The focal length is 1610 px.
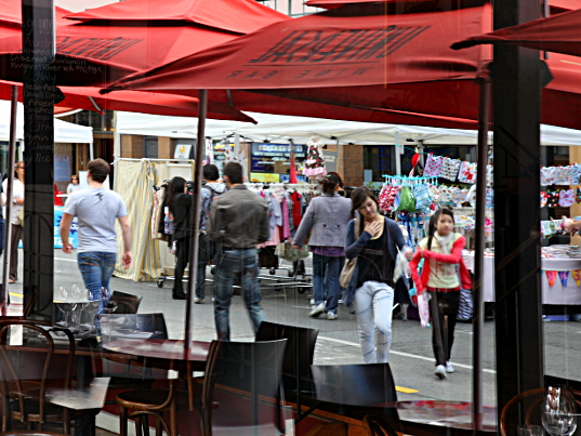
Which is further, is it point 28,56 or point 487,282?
point 28,56

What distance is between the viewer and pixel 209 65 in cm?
807

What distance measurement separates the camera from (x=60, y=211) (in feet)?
35.6

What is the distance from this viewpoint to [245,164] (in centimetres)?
975

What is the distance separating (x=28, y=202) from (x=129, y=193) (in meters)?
0.81

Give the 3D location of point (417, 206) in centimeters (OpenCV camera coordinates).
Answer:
(69, -7, 884)

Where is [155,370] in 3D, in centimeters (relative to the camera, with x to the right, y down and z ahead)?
(-84, 95, 1005)

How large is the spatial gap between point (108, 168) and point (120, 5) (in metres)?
1.08

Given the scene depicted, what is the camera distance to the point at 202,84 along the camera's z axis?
805 centimetres

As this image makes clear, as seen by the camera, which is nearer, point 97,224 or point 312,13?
point 312,13

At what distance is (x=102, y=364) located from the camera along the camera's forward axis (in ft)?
33.9

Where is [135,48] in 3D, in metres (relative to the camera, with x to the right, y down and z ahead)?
(-0.95, -1.04, 9.89)

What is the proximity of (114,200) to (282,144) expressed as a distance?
183 centimetres

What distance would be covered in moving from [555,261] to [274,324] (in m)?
1.83

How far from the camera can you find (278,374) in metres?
8.85

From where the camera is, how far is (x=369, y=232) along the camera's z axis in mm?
9087

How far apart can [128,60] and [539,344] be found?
3262mm

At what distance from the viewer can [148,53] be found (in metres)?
9.57

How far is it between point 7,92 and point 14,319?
1551mm

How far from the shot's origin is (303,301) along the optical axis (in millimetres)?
9688
